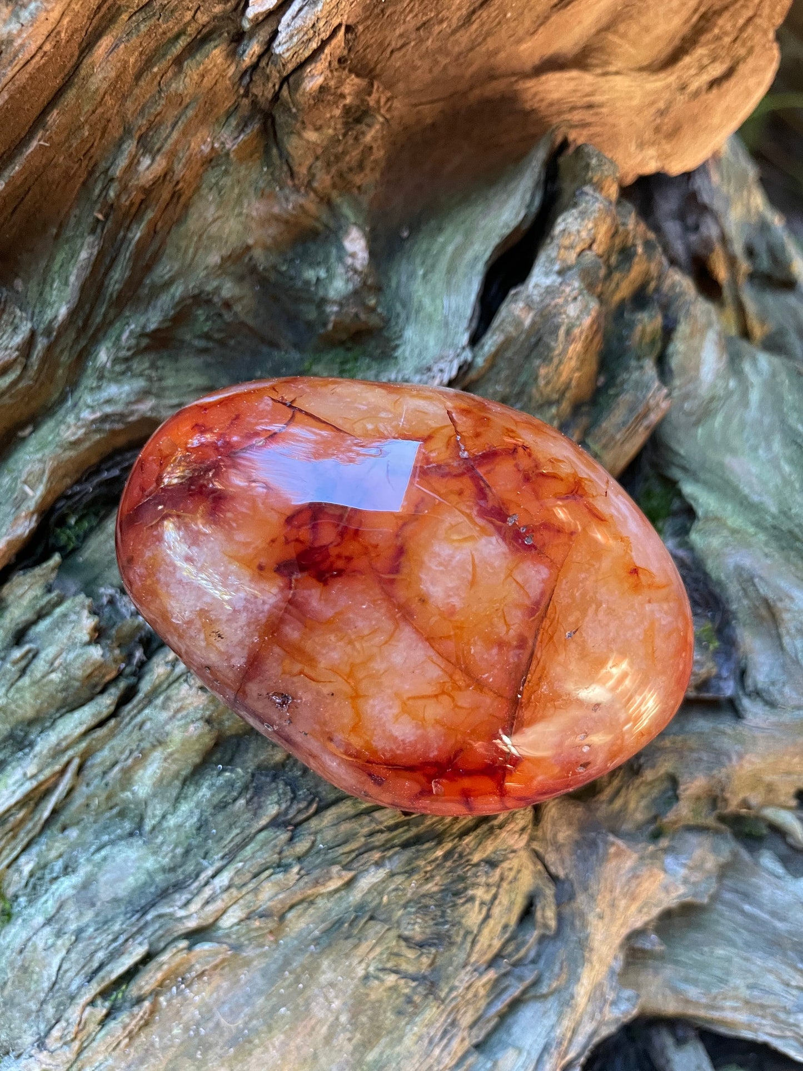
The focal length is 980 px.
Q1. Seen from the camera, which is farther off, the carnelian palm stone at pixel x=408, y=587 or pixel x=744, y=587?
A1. pixel x=744, y=587

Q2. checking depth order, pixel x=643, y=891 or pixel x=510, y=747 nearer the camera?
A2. pixel x=510, y=747

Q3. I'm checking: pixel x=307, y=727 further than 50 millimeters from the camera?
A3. yes

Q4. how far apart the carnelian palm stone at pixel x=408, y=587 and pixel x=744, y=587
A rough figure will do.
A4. 59 millimeters

